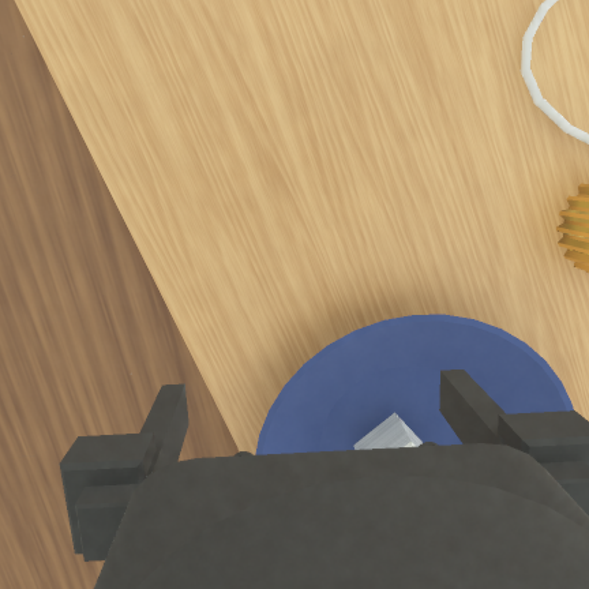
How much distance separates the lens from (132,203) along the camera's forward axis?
199mm

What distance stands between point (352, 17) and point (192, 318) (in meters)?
0.146

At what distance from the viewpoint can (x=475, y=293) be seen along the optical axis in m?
0.223

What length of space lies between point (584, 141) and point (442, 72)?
69 millimetres

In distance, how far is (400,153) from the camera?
0.665ft

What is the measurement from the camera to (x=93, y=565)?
0.250 meters

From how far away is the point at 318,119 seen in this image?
0.196 metres

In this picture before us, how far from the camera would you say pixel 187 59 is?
18.5cm

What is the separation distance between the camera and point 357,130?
0.651 ft

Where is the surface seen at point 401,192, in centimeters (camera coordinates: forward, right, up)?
(20.8, 4.7, 4.6)

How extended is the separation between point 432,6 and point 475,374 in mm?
162

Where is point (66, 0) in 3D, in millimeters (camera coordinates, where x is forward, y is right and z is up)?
(175, -91, 117)

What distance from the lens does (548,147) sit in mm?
208

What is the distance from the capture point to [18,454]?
229 millimetres

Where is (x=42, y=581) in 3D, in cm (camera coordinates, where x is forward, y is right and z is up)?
(25.0, -13.4, -15.2)

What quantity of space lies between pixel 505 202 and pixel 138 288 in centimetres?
17.1
